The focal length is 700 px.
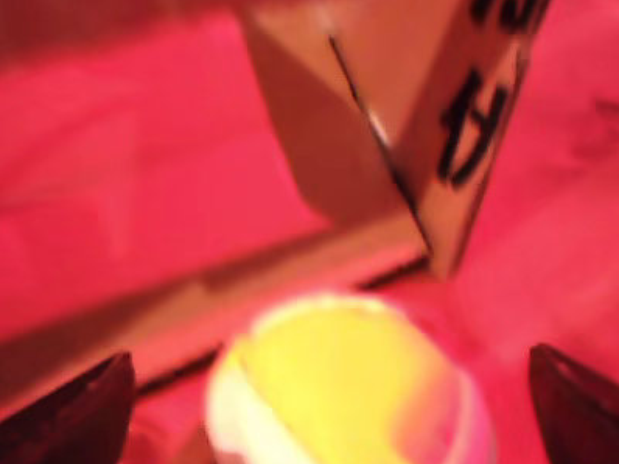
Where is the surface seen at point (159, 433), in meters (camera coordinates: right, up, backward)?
(-0.036, -0.048, -0.169)

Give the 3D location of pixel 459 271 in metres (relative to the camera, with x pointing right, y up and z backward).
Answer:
(0.045, -0.012, -0.213)

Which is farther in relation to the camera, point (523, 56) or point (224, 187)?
point (224, 187)

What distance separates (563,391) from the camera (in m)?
0.112

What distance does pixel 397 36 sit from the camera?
0.619 feet

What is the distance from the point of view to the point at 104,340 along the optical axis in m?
0.169

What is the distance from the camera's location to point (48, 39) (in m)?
0.101

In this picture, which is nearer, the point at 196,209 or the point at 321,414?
the point at 321,414

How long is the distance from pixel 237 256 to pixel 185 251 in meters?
0.014

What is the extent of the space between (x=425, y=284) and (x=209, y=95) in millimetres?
83

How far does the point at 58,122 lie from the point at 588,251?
0.163 m

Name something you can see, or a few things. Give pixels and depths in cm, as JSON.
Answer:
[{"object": "cardboard dice tower", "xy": [159, 70], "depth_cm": 19.0}, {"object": "footbag", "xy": [342, 435], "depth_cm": 12.3}]

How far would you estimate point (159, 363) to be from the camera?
17.6cm

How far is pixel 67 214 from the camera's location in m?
0.173

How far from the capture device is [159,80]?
19.0cm

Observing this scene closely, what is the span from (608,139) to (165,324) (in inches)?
7.20

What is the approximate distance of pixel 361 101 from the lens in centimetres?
21.2

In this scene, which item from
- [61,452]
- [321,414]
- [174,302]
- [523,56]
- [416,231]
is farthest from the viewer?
[416,231]
